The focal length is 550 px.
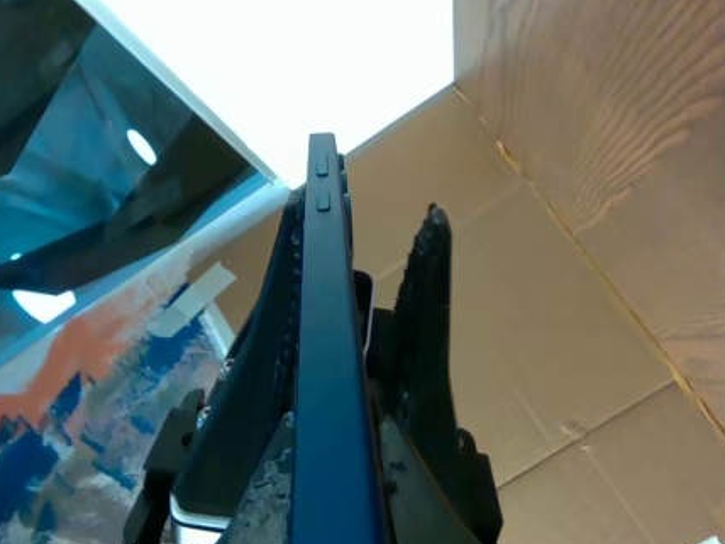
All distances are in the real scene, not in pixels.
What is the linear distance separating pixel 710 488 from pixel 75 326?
107.6cm

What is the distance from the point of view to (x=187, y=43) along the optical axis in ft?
1.864

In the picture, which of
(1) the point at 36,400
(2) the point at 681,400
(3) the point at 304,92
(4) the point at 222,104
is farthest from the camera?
(1) the point at 36,400

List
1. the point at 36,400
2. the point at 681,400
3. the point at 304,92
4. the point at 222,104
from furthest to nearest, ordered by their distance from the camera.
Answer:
the point at 36,400 → the point at 681,400 → the point at 304,92 → the point at 222,104

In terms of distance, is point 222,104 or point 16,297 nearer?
point 222,104

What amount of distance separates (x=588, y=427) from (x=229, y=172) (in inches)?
29.13

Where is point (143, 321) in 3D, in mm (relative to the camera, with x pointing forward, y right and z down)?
(967, -396, 89)

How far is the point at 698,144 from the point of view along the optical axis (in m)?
0.470

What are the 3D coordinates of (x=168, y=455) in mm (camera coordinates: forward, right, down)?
(153, -55, 52)

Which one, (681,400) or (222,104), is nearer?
(222,104)

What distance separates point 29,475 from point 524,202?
0.969 meters

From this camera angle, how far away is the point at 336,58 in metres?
0.729

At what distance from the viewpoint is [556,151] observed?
756 mm

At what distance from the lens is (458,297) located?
3.084 feet

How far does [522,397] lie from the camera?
908mm

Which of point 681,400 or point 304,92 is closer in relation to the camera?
point 304,92

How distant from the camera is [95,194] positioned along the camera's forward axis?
989 mm

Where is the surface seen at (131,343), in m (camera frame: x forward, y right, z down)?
(0.959, -0.415, 0.128)

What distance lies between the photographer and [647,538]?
2.821ft

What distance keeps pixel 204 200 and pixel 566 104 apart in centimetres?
63.2

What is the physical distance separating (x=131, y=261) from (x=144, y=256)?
0.028 m

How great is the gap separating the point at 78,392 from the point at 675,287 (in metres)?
0.941

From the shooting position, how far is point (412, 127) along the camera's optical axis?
97.8 cm
